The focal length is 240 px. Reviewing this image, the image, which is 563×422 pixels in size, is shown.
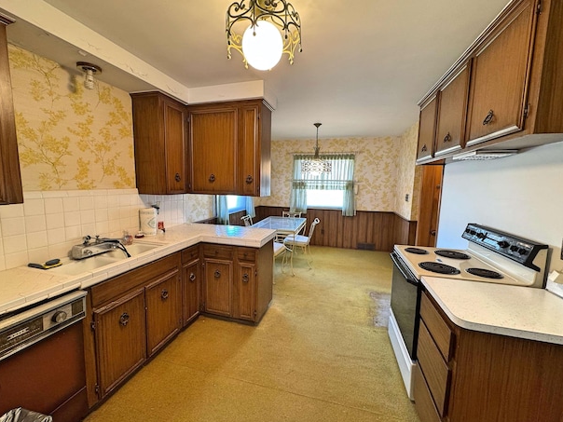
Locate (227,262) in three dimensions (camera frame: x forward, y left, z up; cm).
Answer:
(246, 54, -51)

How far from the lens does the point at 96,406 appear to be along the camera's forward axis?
156cm

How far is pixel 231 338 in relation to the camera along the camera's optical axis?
2.30m

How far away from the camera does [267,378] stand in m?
1.86

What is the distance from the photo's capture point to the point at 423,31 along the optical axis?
1571 mm

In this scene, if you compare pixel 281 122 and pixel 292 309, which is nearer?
pixel 292 309

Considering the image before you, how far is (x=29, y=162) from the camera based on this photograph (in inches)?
63.9

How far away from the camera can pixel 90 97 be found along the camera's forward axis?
1.99 metres

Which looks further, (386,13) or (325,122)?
(325,122)

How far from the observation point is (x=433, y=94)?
2352 mm

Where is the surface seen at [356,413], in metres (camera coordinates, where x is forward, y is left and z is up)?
(1.61, -0.49, -1.31)

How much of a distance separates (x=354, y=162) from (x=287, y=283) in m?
3.13

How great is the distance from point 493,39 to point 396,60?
632 millimetres

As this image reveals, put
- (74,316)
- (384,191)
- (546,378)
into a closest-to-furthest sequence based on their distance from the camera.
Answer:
1. (546,378)
2. (74,316)
3. (384,191)

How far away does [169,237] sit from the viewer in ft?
7.86

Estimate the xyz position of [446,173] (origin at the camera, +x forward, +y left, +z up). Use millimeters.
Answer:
(2679, -1790, 409)

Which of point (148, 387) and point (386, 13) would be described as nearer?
point (386, 13)

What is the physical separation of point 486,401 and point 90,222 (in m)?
2.78

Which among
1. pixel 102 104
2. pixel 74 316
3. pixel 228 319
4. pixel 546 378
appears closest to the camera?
pixel 546 378

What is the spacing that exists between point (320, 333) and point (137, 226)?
212 cm

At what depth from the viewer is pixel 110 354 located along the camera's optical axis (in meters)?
1.61

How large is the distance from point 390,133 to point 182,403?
16.7ft

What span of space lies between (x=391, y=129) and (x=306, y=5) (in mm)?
3575
